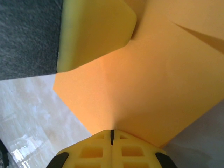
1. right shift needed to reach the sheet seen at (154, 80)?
Yes.
